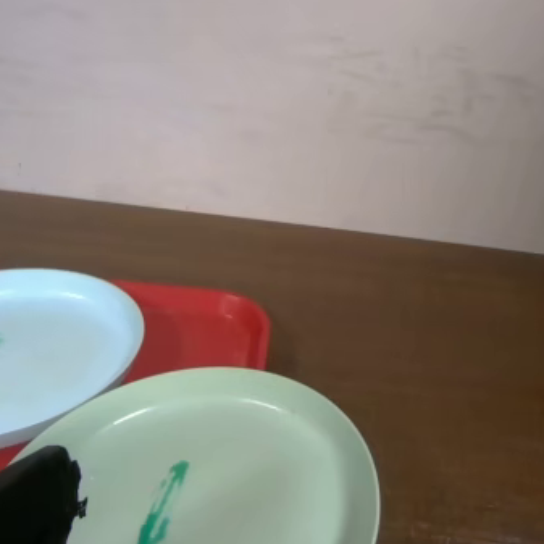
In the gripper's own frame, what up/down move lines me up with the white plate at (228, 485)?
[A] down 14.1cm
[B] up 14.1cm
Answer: A
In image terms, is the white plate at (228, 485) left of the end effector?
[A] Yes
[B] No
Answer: A
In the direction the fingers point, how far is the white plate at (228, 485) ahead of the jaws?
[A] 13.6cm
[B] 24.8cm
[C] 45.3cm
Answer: A
